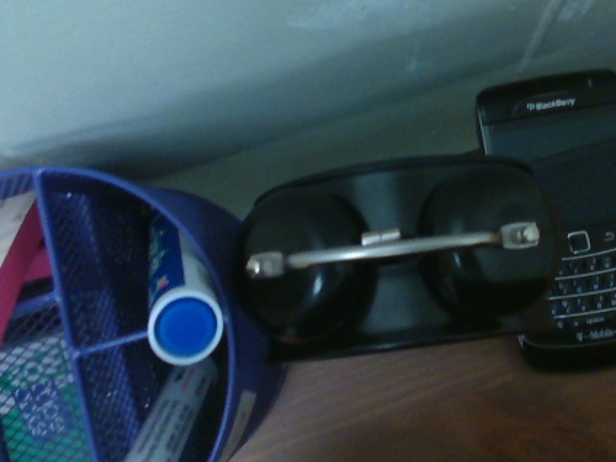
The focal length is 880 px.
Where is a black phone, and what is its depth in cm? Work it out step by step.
Pixel: (565, 124)
Endpoints: (546, 77), (604, 364)
Span in pixels = √((604 − 546)² + (364 − 77)²) = 293 px
Real span ≈ 10.8 cm
Depth = focal length × real span ÷ span in pixels = 880 × 10.8 ÷ 293 = 32.4 cm
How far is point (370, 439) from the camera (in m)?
0.336
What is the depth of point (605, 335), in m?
0.325
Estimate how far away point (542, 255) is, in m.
0.237
